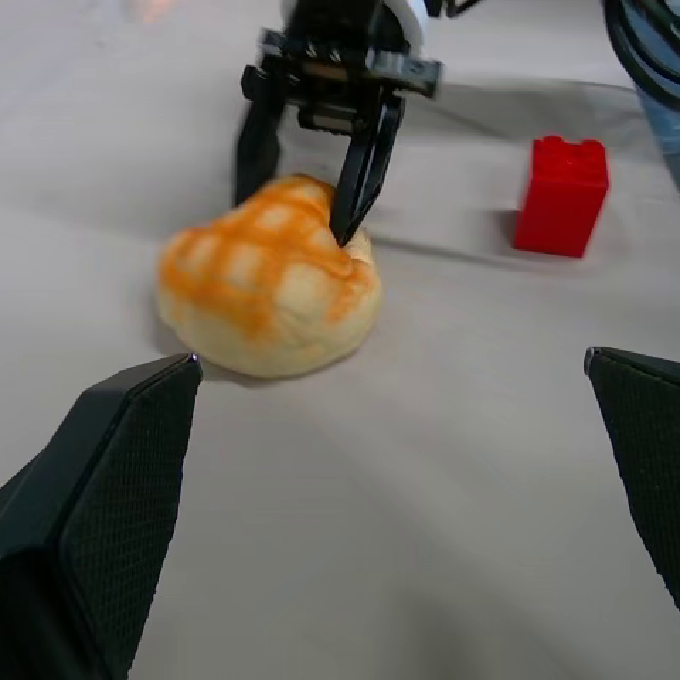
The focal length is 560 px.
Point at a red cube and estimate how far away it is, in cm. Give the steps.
Location: (570, 177)
Edge pixels: (553, 253), (575, 143)
Apparent span = sqrt((575 - 553)^2 + (253 - 143)^2) = 112 px
True span ≈ 4.5 cm
Distance = focal length * true span / apparent span = 560 * 4.5 / 112 = 22.5 cm
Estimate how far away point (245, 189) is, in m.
0.222
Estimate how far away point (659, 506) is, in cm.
8.0
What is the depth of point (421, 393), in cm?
18.1
